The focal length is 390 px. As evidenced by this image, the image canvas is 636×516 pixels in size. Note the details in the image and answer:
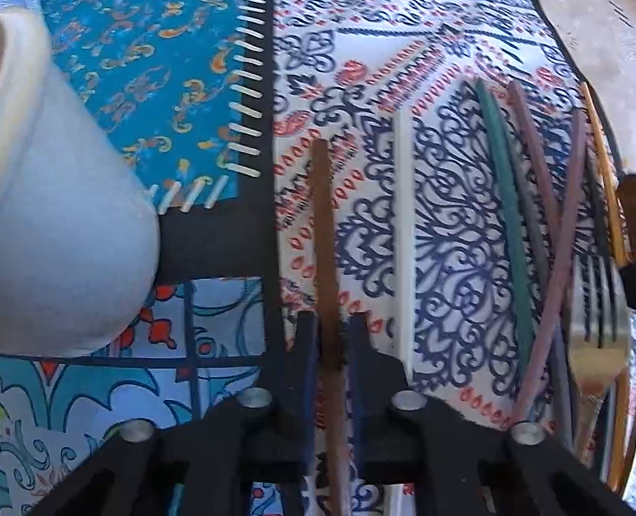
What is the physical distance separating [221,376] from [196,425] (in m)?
0.051

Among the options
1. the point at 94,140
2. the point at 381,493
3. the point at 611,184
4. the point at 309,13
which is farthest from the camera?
the point at 309,13

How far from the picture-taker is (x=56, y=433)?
0.386 ft

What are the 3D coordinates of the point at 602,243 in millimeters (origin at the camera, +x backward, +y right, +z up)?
(-136, 126, 4)

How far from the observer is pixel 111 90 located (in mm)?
159

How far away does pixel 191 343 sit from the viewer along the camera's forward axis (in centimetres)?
12.9

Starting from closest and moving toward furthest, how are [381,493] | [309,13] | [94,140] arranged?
1. [94,140]
2. [381,493]
3. [309,13]

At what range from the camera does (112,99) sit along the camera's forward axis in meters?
0.157

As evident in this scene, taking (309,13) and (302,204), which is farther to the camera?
(309,13)

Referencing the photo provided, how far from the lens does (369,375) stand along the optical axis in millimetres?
93

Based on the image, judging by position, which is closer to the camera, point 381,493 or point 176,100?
point 381,493

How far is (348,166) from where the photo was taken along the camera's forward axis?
0.146m

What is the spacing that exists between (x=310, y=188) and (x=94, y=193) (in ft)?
0.260

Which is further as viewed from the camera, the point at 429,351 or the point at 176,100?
the point at 176,100

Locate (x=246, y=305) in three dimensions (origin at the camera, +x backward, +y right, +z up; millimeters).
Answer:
(-133, -25, -17)

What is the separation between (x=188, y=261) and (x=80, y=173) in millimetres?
61

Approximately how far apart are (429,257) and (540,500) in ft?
0.322

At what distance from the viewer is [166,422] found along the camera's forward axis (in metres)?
0.121

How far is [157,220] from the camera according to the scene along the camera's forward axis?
0.460ft

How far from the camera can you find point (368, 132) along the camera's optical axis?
0.150 meters

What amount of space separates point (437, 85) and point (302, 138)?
0.069 meters

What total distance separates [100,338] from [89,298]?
0.089 feet

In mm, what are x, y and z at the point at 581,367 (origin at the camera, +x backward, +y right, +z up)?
(-113, 96, -42)
